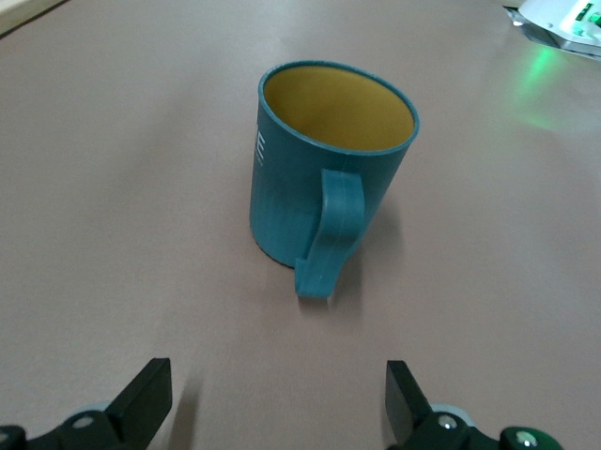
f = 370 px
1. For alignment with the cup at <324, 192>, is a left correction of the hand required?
no
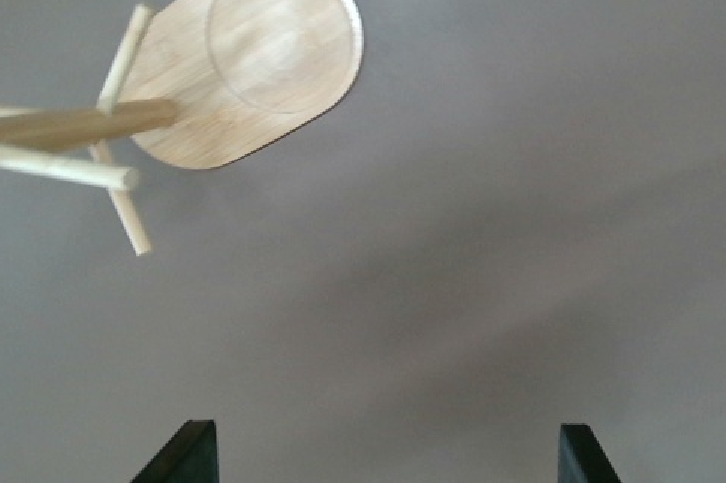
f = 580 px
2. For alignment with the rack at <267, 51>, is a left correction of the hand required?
yes
